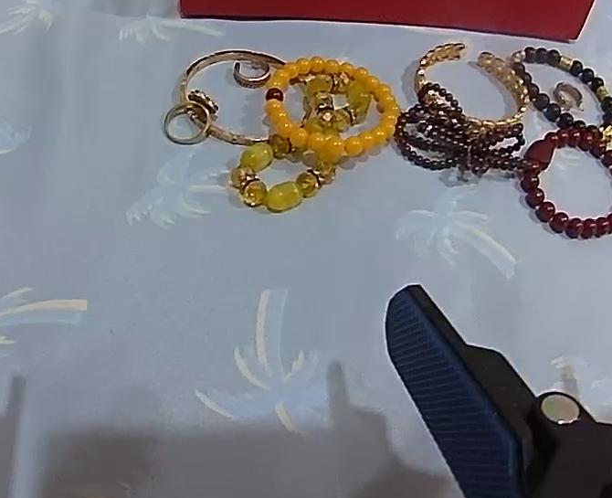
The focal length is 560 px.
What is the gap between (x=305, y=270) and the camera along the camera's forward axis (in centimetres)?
20.2

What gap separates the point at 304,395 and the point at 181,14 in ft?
0.662

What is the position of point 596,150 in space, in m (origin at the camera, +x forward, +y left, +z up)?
(0.252, -0.147, 0.040)

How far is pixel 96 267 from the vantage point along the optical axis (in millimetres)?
191

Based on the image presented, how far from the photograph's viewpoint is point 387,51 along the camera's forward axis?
270 mm

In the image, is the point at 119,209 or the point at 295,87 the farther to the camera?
the point at 295,87

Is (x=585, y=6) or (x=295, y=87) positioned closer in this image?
(x=295, y=87)

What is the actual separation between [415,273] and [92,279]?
4.58 inches

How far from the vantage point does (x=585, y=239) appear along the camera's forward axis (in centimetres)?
22.5

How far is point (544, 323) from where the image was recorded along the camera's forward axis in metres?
0.203

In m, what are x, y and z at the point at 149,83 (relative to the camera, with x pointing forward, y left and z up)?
(0.242, 0.071, 0.075)

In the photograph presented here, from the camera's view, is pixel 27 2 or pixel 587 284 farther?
pixel 27 2

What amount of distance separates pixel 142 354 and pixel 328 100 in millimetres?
133

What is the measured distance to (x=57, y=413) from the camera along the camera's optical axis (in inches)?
6.39

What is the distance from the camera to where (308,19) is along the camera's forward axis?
27.6cm

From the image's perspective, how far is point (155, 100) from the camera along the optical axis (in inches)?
9.32

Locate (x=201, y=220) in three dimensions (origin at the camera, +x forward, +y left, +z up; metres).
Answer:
(0.208, 0.039, 0.011)

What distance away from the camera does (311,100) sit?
0.241 m

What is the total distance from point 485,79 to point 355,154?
10.0 centimetres

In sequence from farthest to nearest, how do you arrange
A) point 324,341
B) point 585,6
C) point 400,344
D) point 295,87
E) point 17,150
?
point 585,6
point 295,87
point 17,150
point 324,341
point 400,344

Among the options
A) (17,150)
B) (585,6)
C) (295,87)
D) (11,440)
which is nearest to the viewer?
(11,440)

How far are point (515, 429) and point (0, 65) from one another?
0.268 metres

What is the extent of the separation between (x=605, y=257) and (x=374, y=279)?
108mm
